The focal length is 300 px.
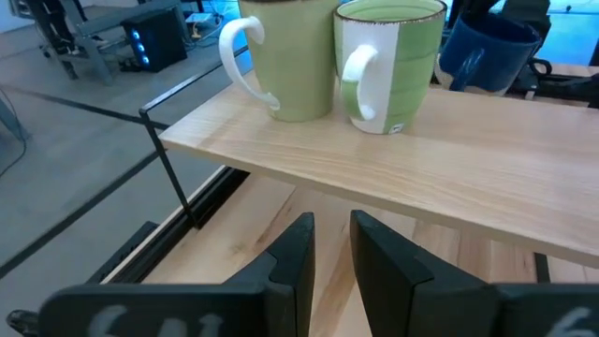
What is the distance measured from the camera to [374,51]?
0.730 feet

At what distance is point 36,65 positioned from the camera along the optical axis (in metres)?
3.505

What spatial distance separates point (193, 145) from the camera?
0.297m

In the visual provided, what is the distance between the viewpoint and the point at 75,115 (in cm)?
253.6

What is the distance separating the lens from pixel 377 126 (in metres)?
0.279

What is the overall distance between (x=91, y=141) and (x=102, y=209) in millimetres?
825

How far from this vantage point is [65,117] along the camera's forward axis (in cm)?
251.8

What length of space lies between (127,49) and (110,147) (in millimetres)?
1683

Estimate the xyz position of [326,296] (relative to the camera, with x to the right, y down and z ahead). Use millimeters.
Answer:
(25, 129, 315)

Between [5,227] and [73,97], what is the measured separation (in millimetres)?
1644

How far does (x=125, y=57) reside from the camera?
318.4 cm

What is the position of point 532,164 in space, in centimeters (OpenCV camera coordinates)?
(18.5, -0.6, 24.2)

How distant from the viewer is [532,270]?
31.9cm

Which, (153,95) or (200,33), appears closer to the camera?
(153,95)

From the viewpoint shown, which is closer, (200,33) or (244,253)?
(244,253)

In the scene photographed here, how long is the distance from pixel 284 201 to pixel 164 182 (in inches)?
62.89

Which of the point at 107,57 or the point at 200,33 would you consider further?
the point at 200,33
